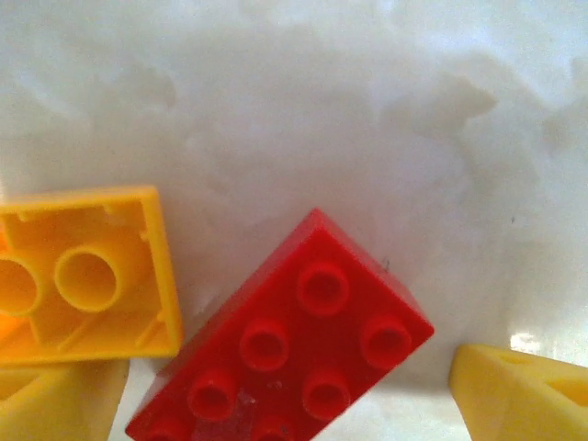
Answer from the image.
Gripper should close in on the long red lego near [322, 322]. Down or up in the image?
up
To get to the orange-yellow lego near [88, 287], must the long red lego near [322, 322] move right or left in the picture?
left
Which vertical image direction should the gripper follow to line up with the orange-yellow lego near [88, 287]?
up
